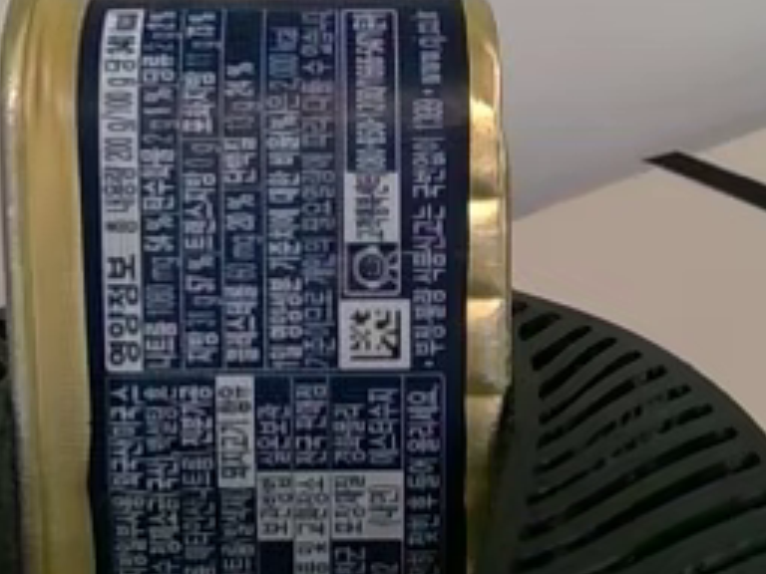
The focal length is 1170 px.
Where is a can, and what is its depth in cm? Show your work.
Position in the image: (258, 177)
Edge pixels: (16, 410), (503, 394)
Apparent size = sqrt((503 - 16)^2 + (410 - 394)^2) = 487 px
Physical size ≈ 4.4 cm
Distance from the camera = focal length * physical size / apparent size = 1170 * 4.4 / 487 = 10.6 cm
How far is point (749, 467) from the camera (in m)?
0.101
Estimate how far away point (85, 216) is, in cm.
10.3
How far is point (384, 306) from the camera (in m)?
0.105
